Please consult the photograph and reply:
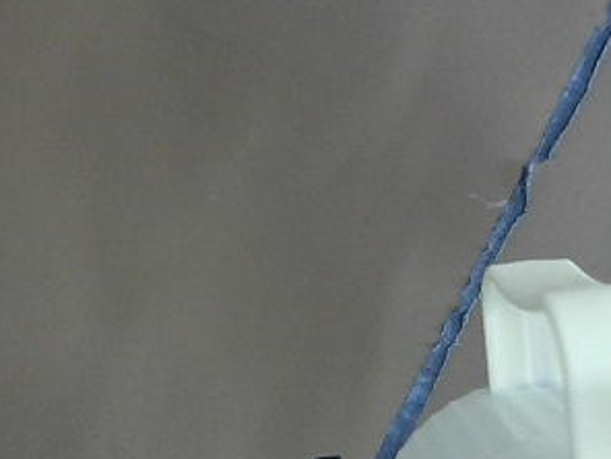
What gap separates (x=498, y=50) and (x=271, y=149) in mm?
96

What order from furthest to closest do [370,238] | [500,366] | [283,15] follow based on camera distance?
1. [370,238]
2. [283,15]
3. [500,366]

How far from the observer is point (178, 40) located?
0.358 metres

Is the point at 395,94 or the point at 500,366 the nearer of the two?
the point at 500,366

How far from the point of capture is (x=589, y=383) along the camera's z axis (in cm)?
15.2

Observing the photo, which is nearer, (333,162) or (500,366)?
(500,366)

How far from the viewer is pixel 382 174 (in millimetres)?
378

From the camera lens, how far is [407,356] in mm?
399

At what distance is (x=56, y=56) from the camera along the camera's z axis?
0.355 meters

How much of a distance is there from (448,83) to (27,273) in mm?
178

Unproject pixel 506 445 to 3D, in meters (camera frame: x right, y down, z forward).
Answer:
(0.036, 0.038, 0.170)

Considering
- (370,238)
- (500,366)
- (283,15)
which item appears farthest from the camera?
(370,238)

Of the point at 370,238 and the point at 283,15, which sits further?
the point at 370,238

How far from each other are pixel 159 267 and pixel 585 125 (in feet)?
0.585

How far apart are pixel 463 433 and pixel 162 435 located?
23.4 centimetres

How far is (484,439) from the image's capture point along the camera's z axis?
0.579 ft

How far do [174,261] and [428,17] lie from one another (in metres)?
0.136

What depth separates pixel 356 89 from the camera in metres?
0.369

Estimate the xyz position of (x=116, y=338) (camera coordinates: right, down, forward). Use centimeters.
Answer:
(-7.5, 4.3, 38.4)

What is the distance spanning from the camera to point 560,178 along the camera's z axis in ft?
1.265

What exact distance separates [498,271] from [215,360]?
0.209m

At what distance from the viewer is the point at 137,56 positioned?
1.173 feet

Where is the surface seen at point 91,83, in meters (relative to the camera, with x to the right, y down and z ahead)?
(-0.079, -0.054, 0.358)
